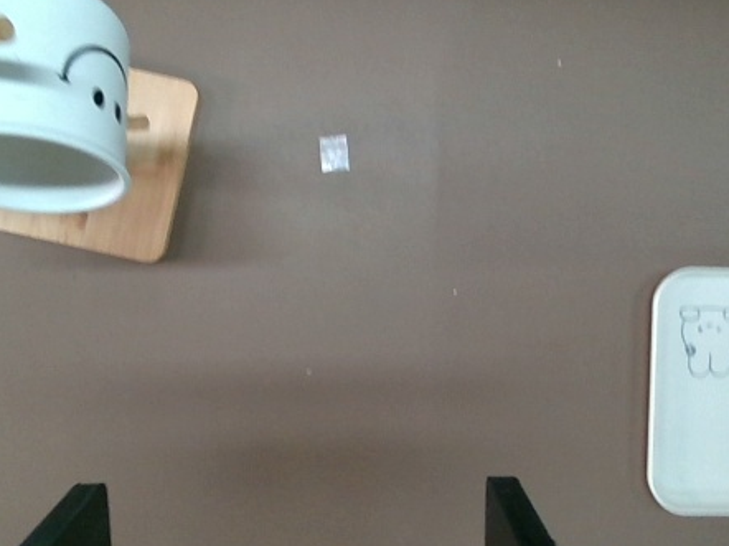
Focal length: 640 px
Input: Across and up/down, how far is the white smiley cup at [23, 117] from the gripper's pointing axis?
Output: 123 mm to the left and 109 mm up
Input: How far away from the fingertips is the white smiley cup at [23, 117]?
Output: Roughly 198 mm
